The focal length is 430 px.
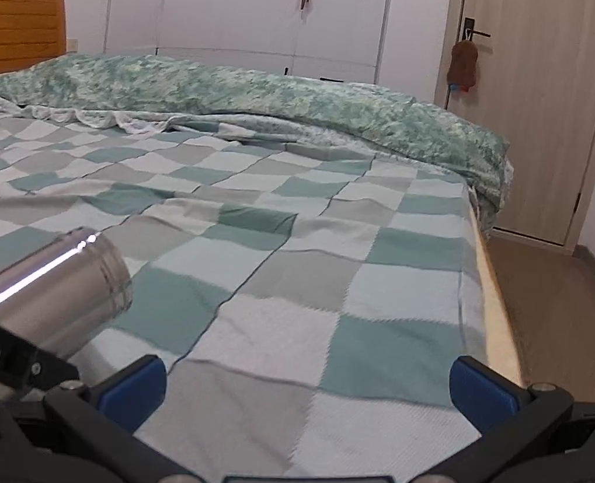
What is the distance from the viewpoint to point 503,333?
0.367 meters

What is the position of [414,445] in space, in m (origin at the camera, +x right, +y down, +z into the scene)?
(0.063, 0.111, 0.212)

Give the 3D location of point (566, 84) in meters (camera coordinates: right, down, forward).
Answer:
(1.321, -0.796, 1.754)

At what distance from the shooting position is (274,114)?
1.015 metres

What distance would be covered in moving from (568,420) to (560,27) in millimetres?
2294

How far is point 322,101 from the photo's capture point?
1017mm

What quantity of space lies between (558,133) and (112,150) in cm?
200.9

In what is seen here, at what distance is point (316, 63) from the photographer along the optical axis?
82.78 inches

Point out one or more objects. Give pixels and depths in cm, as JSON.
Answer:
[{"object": "green quilt", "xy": [250, 98], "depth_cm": 105.2}]

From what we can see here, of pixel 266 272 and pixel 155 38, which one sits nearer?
pixel 266 272

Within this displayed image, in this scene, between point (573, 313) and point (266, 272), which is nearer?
point (266, 272)

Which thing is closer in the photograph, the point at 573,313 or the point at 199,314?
the point at 199,314

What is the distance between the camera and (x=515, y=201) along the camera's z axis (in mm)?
2038

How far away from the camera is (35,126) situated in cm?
98.9

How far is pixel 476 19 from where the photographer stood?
1792mm

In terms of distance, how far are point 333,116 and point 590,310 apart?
1.367 metres

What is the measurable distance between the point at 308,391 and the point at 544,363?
4.099 ft

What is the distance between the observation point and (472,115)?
1966mm
